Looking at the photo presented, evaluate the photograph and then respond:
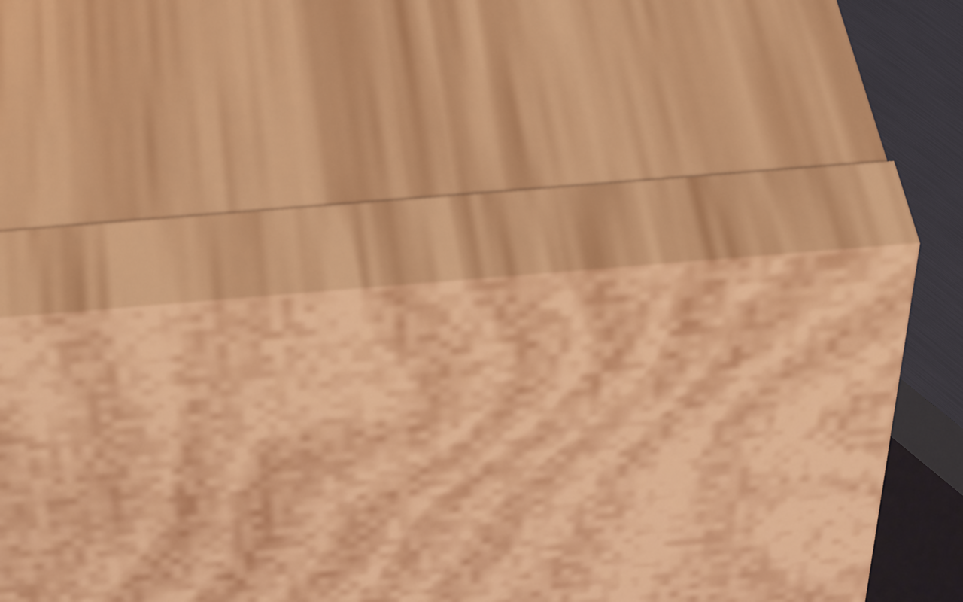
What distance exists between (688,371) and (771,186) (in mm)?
21

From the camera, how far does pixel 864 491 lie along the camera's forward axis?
12.73 inches

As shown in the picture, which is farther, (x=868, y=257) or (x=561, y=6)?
(x=561, y=6)

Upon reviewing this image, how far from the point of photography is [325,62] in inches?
12.45

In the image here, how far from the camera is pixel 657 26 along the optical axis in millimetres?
321

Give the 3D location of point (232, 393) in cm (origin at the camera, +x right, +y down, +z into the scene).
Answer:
(-2.5, 0.9, 30.0)

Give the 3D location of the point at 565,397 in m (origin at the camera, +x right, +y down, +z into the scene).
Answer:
(0.009, 0.010, 0.307)

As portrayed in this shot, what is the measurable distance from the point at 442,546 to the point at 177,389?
0.125ft

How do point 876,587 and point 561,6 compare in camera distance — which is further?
point 876,587

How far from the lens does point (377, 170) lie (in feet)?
1.00

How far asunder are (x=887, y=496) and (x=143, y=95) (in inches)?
26.79

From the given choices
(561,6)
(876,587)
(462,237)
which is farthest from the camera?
(876,587)

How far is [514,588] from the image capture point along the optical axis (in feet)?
1.07

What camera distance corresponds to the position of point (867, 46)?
7.653 ft

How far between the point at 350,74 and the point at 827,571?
76mm

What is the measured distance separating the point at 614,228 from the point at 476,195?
1.4cm

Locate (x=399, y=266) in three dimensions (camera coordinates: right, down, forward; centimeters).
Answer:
(-0.8, -0.3, 29.4)

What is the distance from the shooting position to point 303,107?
311 millimetres

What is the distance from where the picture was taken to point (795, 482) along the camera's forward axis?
1.053 feet

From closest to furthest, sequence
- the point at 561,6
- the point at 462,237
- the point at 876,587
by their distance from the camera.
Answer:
1. the point at 462,237
2. the point at 561,6
3. the point at 876,587

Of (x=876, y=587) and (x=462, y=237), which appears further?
(x=876, y=587)

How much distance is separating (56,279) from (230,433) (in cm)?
2.5

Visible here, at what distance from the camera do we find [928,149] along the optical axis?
7.385 ft
